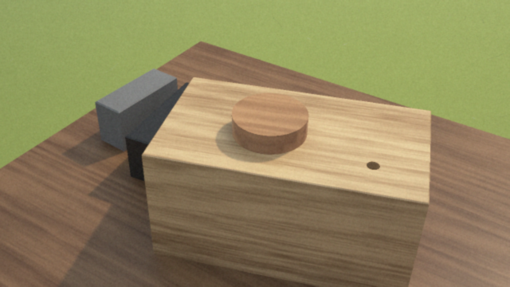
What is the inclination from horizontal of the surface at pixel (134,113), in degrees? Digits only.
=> 90
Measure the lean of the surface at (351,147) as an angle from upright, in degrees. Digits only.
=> 90
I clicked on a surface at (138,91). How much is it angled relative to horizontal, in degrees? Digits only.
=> 0
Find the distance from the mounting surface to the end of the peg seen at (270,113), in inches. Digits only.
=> 0.4
